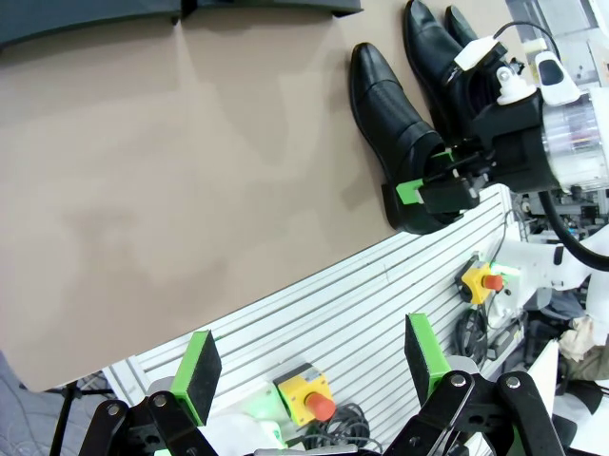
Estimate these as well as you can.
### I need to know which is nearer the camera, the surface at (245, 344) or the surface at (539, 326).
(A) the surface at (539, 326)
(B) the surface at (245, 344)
B

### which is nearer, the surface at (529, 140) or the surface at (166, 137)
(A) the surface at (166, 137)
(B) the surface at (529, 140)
B

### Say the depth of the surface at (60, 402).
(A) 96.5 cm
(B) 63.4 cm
A

